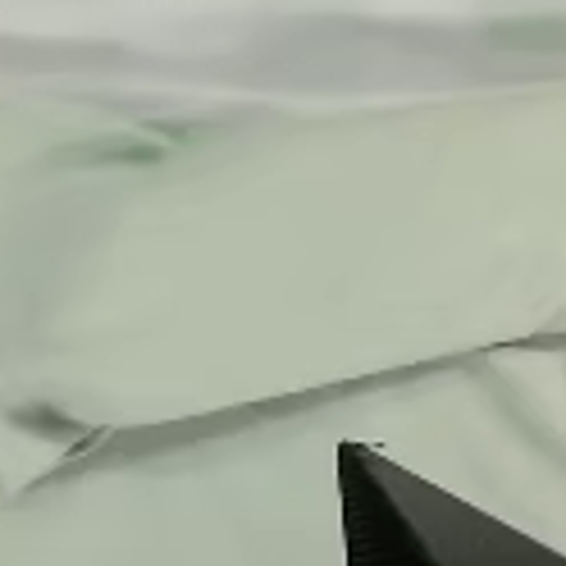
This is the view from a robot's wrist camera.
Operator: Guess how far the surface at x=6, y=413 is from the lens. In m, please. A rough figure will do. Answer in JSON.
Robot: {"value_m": 0.27}
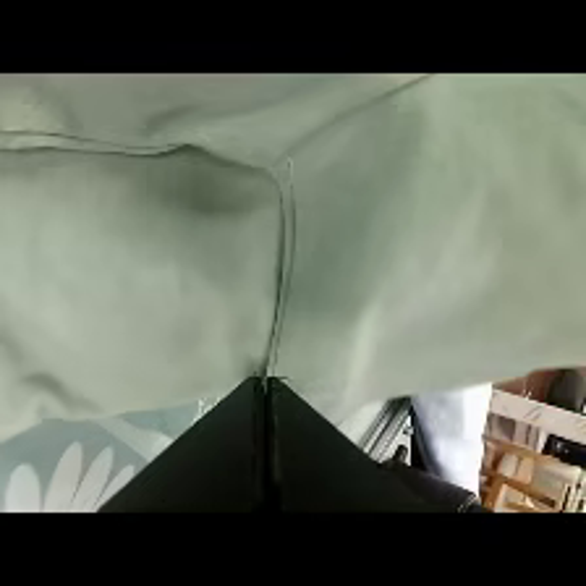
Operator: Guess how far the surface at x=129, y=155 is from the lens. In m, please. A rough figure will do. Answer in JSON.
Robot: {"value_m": 0.22}
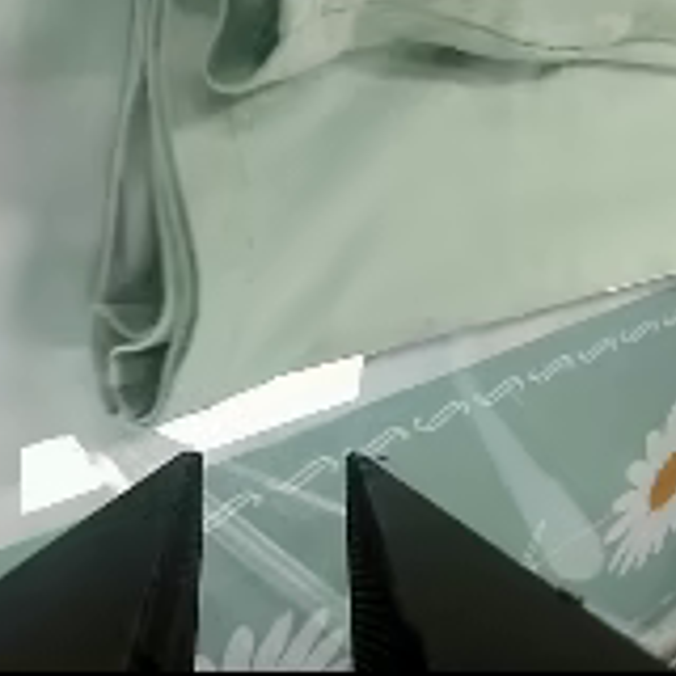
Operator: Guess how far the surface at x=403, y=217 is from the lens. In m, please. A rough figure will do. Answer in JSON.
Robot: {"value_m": 0.32}
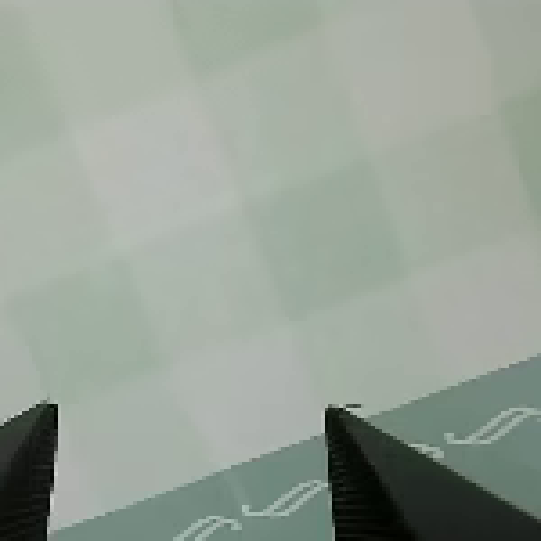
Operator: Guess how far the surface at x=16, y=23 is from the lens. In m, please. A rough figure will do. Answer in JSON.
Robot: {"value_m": 0.24}
